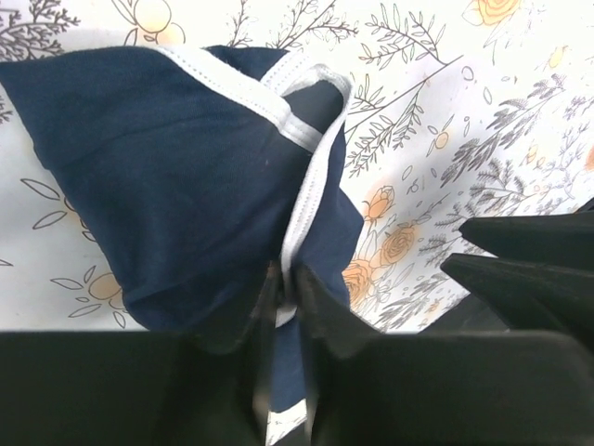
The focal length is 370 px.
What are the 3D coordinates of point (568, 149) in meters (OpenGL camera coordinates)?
(0.207, 0.057, -0.267)

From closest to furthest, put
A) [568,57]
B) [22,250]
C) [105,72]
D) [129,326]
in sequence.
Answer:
[105,72] < [22,250] < [129,326] < [568,57]

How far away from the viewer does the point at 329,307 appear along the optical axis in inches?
3.74

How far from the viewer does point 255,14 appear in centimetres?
11.5

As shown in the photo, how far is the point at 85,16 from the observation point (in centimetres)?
9.5

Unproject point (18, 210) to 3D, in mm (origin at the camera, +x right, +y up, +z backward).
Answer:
(-82, 5, -109)

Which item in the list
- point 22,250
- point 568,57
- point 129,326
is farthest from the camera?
point 568,57

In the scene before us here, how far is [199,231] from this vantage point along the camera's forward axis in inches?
5.02

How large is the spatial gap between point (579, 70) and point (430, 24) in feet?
0.464

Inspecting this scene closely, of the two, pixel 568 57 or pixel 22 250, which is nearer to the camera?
pixel 22 250

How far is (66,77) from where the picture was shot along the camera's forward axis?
0.093 metres

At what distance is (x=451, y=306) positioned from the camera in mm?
300

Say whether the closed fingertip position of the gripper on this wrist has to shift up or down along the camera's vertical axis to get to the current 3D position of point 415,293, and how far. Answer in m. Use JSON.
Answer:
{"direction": "down", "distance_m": 0.029}

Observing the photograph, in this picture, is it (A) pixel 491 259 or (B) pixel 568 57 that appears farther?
(B) pixel 568 57

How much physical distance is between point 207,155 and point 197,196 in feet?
0.047

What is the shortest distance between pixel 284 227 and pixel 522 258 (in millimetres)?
121

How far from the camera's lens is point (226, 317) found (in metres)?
0.088

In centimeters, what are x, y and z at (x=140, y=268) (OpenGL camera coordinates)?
(-5.1, -1.5, -12.4)

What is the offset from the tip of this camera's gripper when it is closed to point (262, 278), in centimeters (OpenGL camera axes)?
(-0.8, 0.1, 2.9)

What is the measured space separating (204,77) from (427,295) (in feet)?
0.748

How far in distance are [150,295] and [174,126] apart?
0.062 m

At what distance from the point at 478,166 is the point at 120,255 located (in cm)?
20.3

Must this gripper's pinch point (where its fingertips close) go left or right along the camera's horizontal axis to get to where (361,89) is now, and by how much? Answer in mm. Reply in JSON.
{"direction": "right", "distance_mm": 31}

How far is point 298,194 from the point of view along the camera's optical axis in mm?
139

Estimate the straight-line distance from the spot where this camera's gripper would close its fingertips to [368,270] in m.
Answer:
0.083

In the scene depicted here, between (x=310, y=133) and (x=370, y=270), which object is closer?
(x=310, y=133)

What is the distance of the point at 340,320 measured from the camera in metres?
0.086
